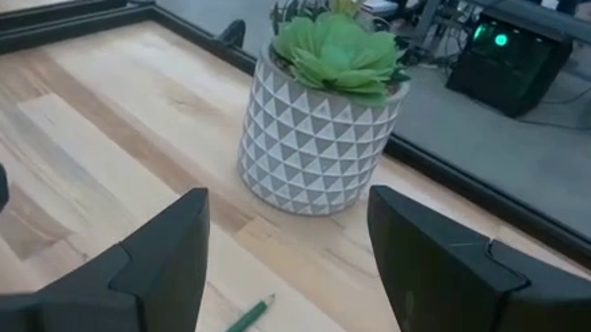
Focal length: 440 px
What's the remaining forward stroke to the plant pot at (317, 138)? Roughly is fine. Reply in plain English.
9 in ahead.

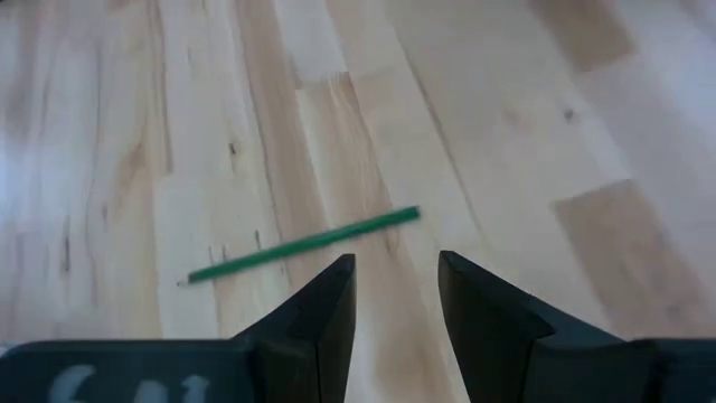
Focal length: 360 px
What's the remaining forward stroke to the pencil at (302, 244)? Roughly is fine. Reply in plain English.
5 in ahead.

